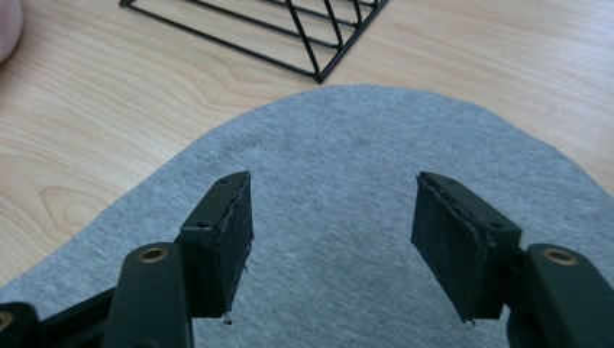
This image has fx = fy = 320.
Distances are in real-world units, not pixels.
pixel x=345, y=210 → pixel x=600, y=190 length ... 0.126 metres
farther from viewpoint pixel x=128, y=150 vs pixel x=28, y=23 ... Pixel x=28, y=23
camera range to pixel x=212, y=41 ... 0.233 metres
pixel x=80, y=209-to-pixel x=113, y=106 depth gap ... 0.039 metres
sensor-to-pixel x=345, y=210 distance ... 0.154 metres
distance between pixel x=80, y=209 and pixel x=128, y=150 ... 0.040 metres
